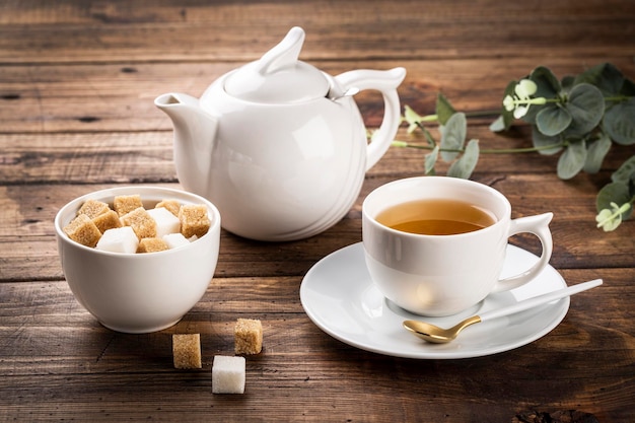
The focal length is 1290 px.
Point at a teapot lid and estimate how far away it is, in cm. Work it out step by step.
Position in the image: (279, 75)
Endpoints: (224, 86), (316, 68)
Apparent size = √((316 − 224)² + (86 − 68)²) = 94 px
Actual size ≈ 6.0 cm
Distance from the camera = focal length × actual size / apparent size = 1290 × 6.0 / 94 = 82.3 cm
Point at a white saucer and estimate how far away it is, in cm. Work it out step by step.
Position in the image: (383, 320)
Endpoints: (302, 303), (562, 318)
Apparent size = √((562 − 302)² + (318 − 303)²) = 260 px
Actual size ≈ 14.9 cm
Distance from the camera = focal length × actual size / apparent size = 1290 × 14.9 / 260 = 73.9 cm
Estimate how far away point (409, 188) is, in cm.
77.9
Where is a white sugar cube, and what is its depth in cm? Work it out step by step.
Position in the image: (119, 240)
Endpoints: (97, 242), (138, 239)
Apparent size = √((138 − 97)² + (242 − 239)²) = 41 px
Actual size ≈ 2.3 cm
Distance from the camera = focal length × actual size / apparent size = 1290 × 2.3 / 41 = 72.4 cm
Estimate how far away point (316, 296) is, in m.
0.758
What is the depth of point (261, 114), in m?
0.821
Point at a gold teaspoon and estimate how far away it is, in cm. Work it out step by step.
Position in the image: (495, 313)
Endpoints: (414, 334), (601, 283)
Apparent size = √((601 − 414)² + (334 − 283)²) = 194 px
Actual size ≈ 10.8 cm
Distance from the camera = focal length × actual size / apparent size = 1290 × 10.8 / 194 = 71.8 cm
